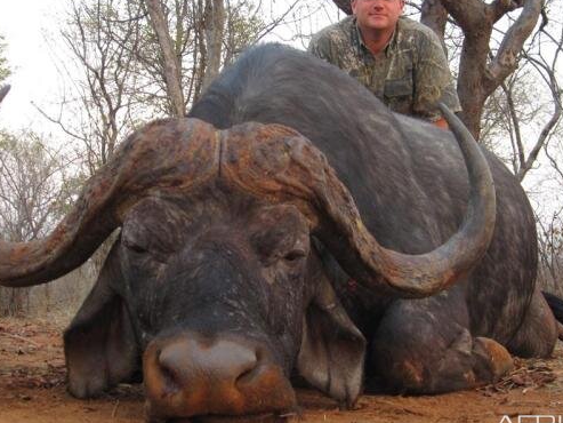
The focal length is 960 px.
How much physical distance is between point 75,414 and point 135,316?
41 centimetres

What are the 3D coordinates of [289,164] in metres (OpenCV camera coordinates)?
(0.03, -0.16, 3.33)

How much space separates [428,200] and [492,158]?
1.73m

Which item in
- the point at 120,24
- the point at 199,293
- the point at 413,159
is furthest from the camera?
the point at 120,24

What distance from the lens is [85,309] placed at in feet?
12.5

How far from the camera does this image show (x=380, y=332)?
399 cm

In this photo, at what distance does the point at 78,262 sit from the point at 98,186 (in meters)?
0.40

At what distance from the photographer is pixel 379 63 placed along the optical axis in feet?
21.9

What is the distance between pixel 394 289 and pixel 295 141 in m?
0.66

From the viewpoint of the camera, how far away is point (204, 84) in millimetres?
7615

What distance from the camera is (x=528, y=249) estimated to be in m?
5.86

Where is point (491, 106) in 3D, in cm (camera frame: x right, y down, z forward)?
(374, -186, 1710)

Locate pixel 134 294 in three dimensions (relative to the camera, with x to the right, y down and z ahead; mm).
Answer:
(-514, 288, 3370)

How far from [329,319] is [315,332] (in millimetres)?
78

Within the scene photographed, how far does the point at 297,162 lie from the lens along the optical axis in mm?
3342

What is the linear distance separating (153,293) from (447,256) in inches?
43.3

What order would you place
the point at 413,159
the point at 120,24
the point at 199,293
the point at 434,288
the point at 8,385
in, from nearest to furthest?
the point at 199,293, the point at 434,288, the point at 8,385, the point at 413,159, the point at 120,24

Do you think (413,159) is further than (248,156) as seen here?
Yes

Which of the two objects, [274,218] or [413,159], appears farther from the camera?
[413,159]

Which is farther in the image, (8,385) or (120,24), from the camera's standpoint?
(120,24)

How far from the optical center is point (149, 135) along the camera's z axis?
3371 millimetres

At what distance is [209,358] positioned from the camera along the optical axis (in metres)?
2.75

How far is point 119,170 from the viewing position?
3345 mm
